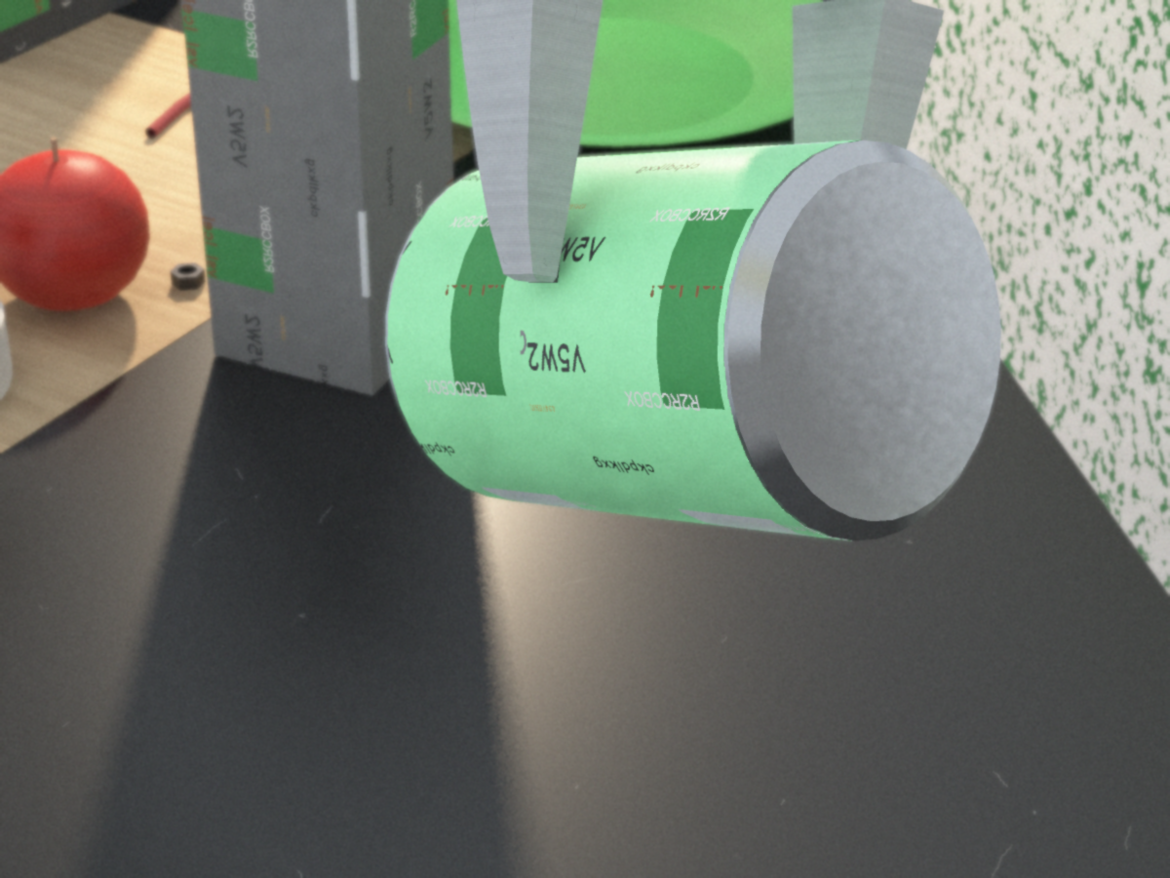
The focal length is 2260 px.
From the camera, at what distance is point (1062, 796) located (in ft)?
2.347

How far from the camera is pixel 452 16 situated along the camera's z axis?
121.0cm

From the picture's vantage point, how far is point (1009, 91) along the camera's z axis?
3.768 feet

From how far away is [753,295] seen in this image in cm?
39.5

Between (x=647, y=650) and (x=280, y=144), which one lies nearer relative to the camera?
(x=647, y=650)

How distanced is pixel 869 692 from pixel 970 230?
0.352 meters

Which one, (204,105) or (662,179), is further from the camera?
(204,105)

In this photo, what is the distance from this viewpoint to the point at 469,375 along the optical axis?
452 mm

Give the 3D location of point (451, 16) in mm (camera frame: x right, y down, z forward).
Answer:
(-71, -226, 1209)

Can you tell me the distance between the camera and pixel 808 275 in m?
0.401

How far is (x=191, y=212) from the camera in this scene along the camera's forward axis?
1.045 meters

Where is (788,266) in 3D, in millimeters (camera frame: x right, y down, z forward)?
(36, -30, 398)

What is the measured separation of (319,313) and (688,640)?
0.221 metres

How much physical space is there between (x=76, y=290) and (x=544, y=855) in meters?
0.369

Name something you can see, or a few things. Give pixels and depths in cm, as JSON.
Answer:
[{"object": "nut", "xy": [187, 276], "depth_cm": 97.9}]

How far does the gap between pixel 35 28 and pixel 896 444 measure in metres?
0.878

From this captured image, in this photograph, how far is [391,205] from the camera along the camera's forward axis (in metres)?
0.887

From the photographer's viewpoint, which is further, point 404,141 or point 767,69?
point 767,69
